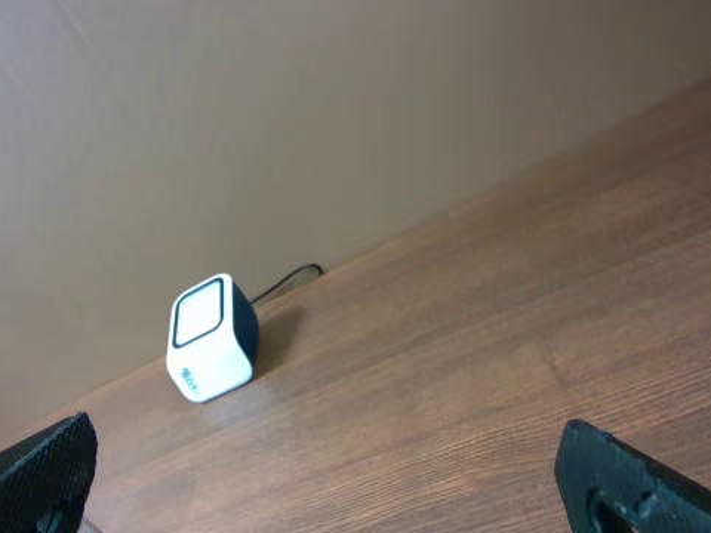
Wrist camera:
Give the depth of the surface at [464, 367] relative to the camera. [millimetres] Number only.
368

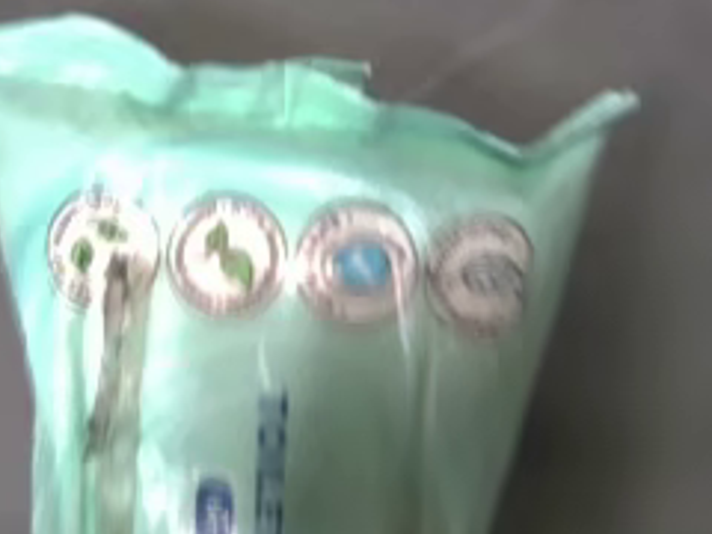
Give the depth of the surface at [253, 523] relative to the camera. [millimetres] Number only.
101

